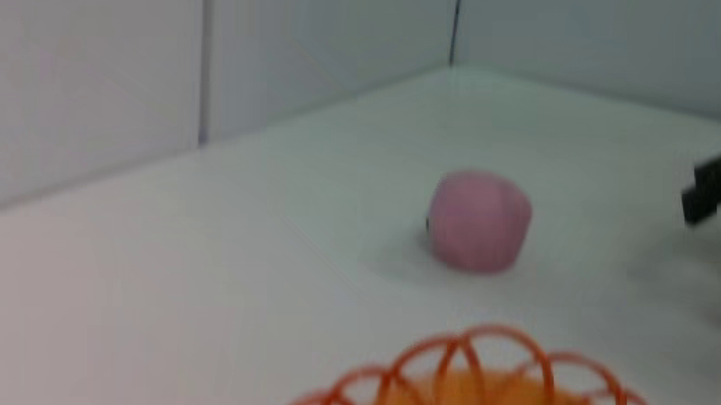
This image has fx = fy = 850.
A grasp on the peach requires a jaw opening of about 54 millimeters.
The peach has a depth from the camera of 440 millimeters.
